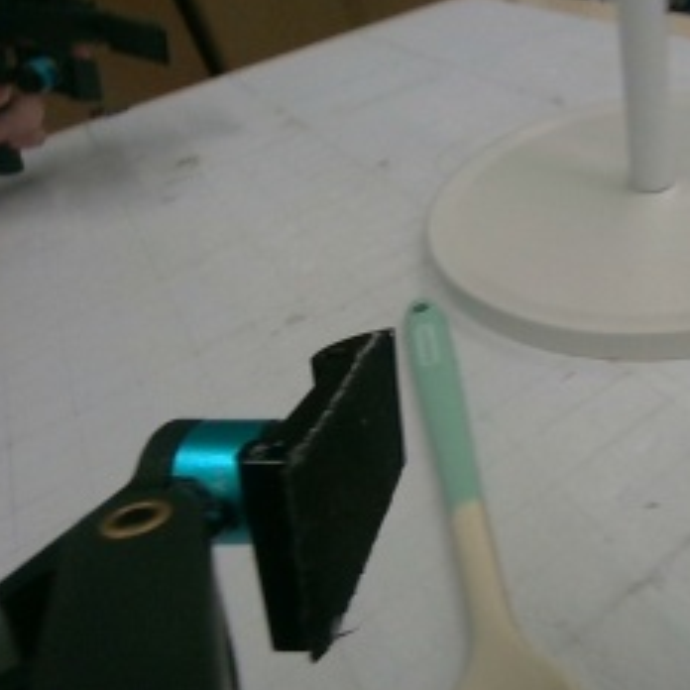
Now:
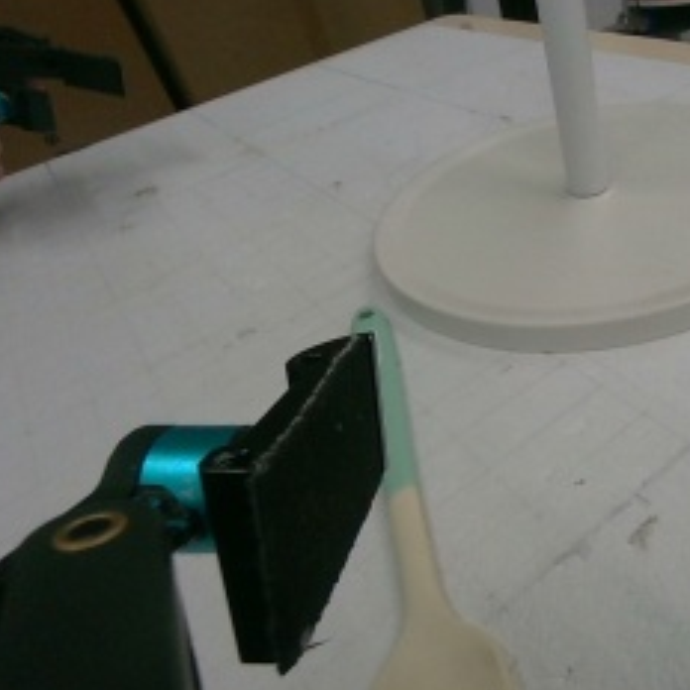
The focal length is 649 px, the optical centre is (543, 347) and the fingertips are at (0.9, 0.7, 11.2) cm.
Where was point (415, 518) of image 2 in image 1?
[479, 534]
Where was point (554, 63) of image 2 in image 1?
[628, 48]
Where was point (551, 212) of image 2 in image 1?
[612, 207]
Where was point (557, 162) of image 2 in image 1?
[620, 153]
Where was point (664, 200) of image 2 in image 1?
out of view
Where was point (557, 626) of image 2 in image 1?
[633, 662]
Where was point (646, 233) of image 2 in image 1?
out of view
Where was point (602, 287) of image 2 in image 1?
[670, 293]
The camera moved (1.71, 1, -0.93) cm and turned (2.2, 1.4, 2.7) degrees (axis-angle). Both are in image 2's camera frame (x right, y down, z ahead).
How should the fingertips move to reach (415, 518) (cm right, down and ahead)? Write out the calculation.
In image 1: (479, 534)
Lens distortion: small
With the camera's turn undone = (479, 534) rotated by (-2.2, -1.4, -2.7) degrees = (472, 565)
Disparity in x = 472 - 415 = 57 px
Pixels from centre = 472 - 543 = -71 px
Depth = (focal length * move right - pixels from centre * move ahead) / disparity = (649 * 1.71 - (-71) * (-0.93)) / 57 = (1109.79 - 66.03) / 57 = 1043.76 / 57 = 18.3 cm
Right of the camera = (x - centre x) * depth / focal length = (415 - 543) * 18.3 / 649 = -3.6 cm
Down from the camera = (y - centre y) * depth / focal length = (518 - 347) * 18.3 / 649 = 4.8 cm
Offset = (right, down, depth) - fingertips = (-3.6, 4.8, 18.3) - (0.9, 0.7, 11.2) = (-4.5, 4.1, 7.1) cm
Between the fingers? no
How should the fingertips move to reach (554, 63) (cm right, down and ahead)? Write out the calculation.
In image 1: (628, 48)
Lens distortion: small
With the camera's turn undone = (628, 48) rotated by (-2.2, -1.4, -2.7) degrees = (597, 75)
Disparity in x = 597 - 554 = 43 px
Pixels from centre = 597 - 543 = 54 px
Depth = (focal length * move right - pixels from centre * move ahead) / disparity = (649 * 1.71 - 54 * (-0.93)) / 43 = (1109.79 - (-50.22)) / 43 = 1160.01 / 43 = 27.0 cm
Right of the camera = (x - centre x) * depth / focal length = (554 - 543) * 27.0 / 649 = 0.5 cm
Down from the camera = (y - centre y) * depth / focal length = (63 - 347) * 27.0 / 649 = -11.8 cm
Offset = (right, down, depth) - fingertips = (0.5, -11.8, 27.0) - (0.9, 0.7, 11.2) = (-0.4, -12.5, 15.8) cm
Between the fingers? no
